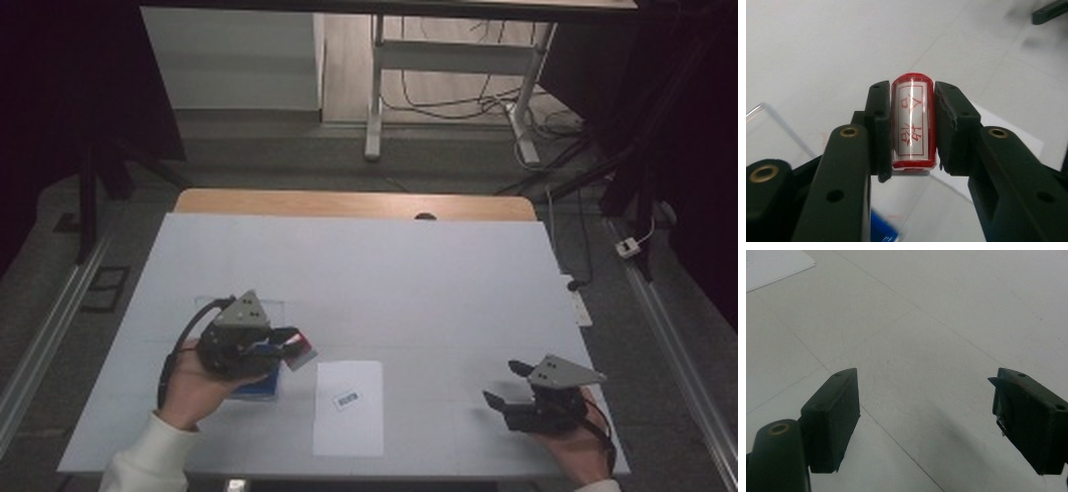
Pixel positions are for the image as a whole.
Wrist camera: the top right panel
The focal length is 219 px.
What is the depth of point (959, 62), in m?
0.289
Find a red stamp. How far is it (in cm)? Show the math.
Position in the image: (913, 122)
Edges: (911, 73), (914, 168)
Span in pixels = √((914 − 911)² + (168 − 73)²) = 95 px
Physical span ≈ 4.7 cm
Distance from the camera = focal length × physical span / span in pixels = 219 × 4.7 / 95 = 10.8 cm
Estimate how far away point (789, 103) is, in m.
0.243
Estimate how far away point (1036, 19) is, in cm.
29.0
